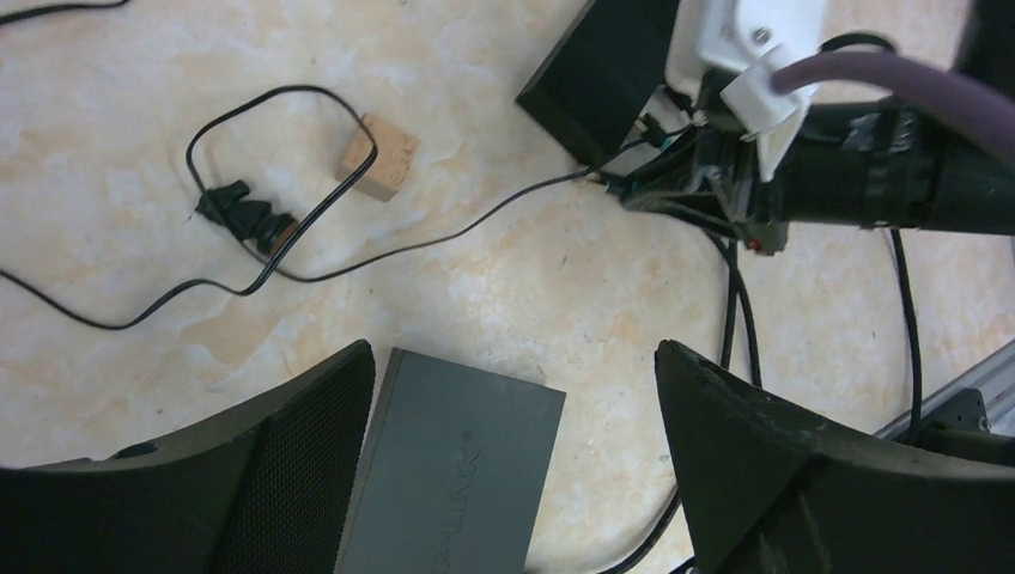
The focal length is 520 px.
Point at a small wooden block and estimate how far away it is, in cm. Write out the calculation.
Pixel: (386, 156)
Edge pixels: (363, 192), (394, 126)
Size in pixels = √((394 − 363)² + (192 − 126)²) = 73 px
Real size ≈ 3.7 cm
Depth = focal length × real size / size in pixels = 520 × 3.7 / 73 = 26.4 cm
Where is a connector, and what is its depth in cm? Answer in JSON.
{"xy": [245, 218], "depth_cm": 24.1}
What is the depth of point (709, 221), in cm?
31.3
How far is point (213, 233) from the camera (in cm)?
24.7
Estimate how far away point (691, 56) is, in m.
0.176
